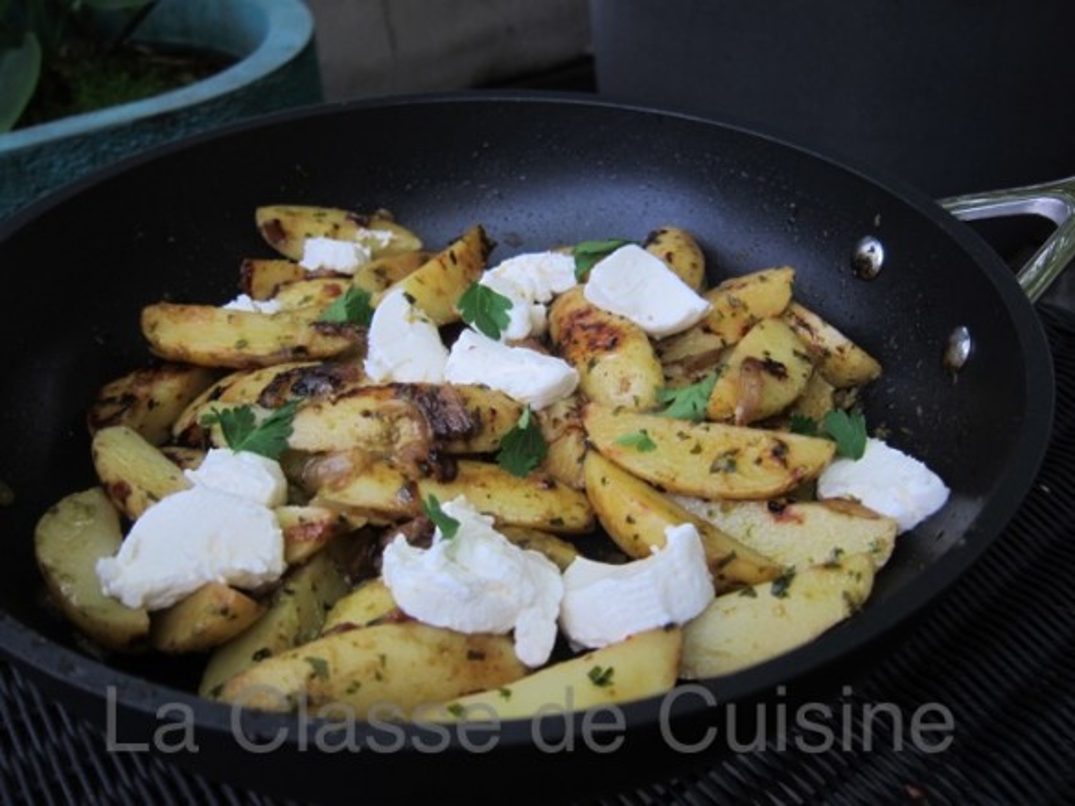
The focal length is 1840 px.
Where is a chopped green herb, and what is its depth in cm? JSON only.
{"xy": [254, 429], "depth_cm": 53.4}
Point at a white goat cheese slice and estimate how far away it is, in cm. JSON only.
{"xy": [477, 584], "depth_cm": 45.9}
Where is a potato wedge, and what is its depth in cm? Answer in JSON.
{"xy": [376, 670], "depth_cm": 44.2}
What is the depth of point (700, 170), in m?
0.651
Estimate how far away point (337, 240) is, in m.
0.631
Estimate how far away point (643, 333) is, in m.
0.578
